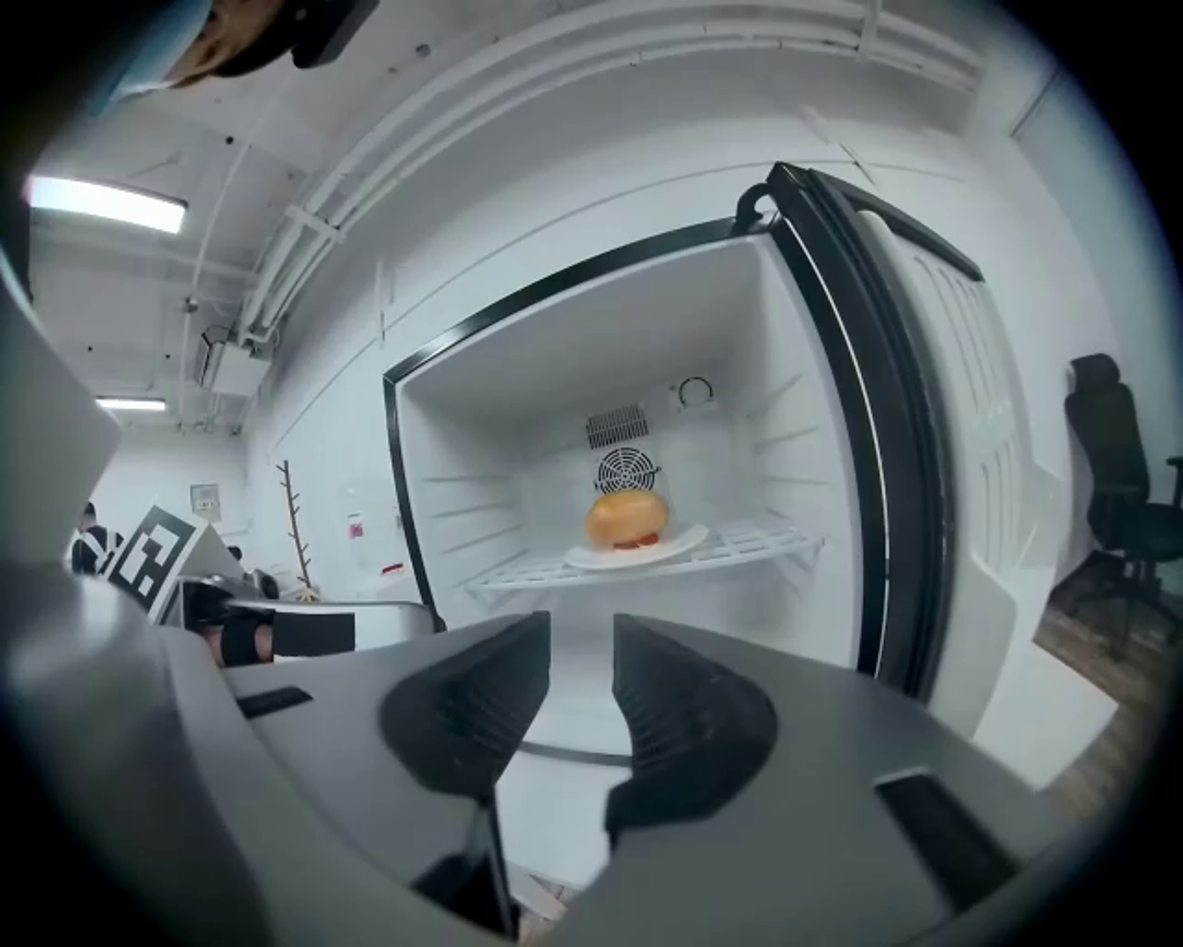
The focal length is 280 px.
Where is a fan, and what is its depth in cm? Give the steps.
Pixel: (627, 468)
Edges: (597, 469), (658, 469)
Size in the image = 658 - 597 = 61 px
Real size: about 8.8 cm
Distance from the camera = focal length * real size / size in the image = 280 * 8.8 / 61 = 40.4 cm
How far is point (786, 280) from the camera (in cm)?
15.0
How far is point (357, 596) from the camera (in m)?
1.015
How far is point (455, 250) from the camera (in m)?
1.071
